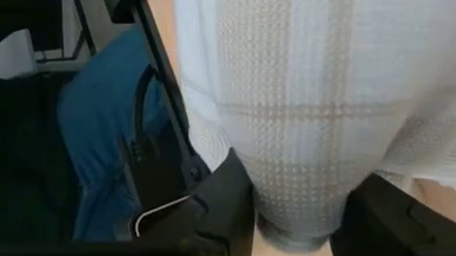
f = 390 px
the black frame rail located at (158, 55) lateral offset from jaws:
left 6.9 centimetres
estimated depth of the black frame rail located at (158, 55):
22.8 centimetres
